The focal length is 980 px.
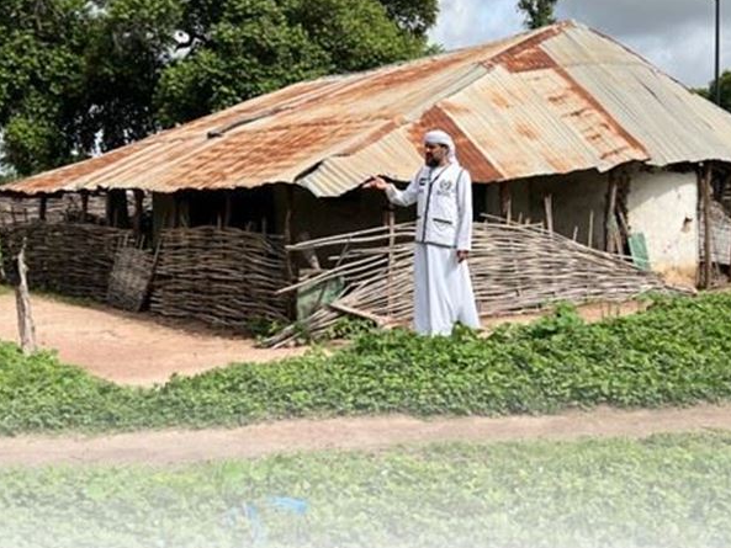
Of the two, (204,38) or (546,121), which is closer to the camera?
(546,121)

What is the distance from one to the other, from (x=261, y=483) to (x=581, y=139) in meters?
10.2

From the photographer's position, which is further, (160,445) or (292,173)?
(292,173)

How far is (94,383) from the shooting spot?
302 inches

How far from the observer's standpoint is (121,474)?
16.3ft

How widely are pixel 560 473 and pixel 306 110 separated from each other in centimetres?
1273

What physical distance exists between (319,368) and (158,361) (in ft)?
11.5

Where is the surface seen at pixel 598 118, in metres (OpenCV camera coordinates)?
(3.44, -2.30, 14.45)

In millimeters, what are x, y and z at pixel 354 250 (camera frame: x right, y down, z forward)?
(-130, -275, 11476)

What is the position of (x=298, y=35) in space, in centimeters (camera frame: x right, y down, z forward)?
(-179, -641, 2604)

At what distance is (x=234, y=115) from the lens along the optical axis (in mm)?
20380

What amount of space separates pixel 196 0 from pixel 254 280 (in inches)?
660

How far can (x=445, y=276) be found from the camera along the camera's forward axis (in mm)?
8973

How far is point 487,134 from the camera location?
1323cm

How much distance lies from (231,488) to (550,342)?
424 cm

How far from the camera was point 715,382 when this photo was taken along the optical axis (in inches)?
285

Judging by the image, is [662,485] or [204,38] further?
[204,38]

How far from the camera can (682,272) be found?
15.7 meters

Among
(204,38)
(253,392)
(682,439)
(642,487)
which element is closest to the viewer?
(642,487)

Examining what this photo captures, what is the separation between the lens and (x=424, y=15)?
3202 centimetres

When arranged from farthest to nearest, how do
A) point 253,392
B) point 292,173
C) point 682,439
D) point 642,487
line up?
point 292,173
point 253,392
point 682,439
point 642,487

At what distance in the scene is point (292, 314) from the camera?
1150 centimetres

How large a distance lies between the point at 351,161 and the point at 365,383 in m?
4.96
